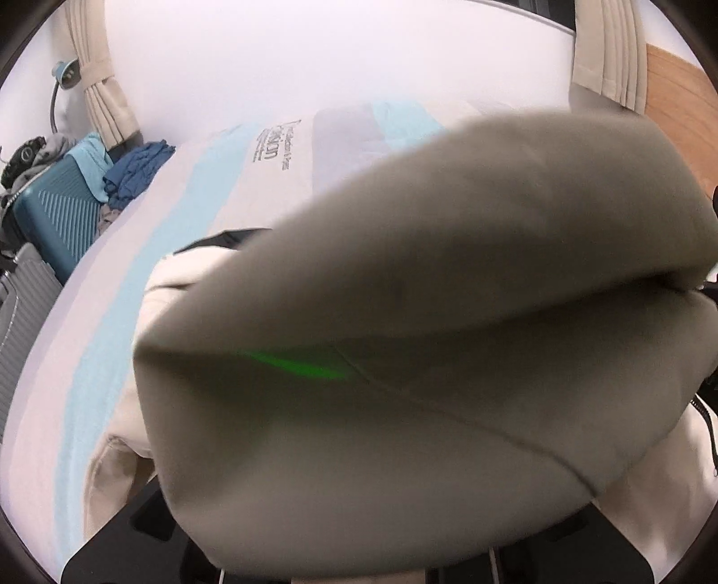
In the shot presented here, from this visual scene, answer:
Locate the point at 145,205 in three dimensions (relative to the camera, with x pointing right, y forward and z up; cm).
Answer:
(-48.2, 45.3, 19.5)

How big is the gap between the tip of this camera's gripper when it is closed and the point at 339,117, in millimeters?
630

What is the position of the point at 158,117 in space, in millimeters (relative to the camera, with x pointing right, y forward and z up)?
(-669, 579, 579)

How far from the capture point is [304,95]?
666mm

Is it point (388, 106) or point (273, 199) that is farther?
point (388, 106)

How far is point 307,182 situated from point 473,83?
768mm

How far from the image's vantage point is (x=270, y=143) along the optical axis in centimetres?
50.7

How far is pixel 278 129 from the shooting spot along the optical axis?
1.829 feet

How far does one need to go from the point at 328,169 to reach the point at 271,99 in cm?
52.2

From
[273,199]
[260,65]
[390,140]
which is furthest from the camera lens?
[260,65]

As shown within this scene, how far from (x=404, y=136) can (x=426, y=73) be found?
450 mm

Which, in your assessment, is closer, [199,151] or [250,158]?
[250,158]

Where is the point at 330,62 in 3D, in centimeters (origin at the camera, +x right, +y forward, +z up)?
(-9.5, 60.1, 68.3)

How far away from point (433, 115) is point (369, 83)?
0.294 m

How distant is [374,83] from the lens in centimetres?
66.7

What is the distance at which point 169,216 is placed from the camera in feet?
1.257

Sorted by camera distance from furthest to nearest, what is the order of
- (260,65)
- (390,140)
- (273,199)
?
(260,65)
(390,140)
(273,199)

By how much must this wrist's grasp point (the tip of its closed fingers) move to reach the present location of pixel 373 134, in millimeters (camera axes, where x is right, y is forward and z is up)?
(23, 346, 344)

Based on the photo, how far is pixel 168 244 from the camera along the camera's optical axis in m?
0.318

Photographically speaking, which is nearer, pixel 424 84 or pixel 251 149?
pixel 251 149

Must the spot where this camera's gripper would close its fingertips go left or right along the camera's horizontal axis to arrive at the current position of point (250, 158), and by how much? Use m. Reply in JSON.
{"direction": "left", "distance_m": 0.226}

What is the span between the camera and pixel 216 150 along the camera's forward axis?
55.6 cm

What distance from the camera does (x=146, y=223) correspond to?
39.0cm

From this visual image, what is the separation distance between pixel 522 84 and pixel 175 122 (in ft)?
3.967

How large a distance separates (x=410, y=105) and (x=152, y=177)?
2.377 ft

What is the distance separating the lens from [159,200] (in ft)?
1.474
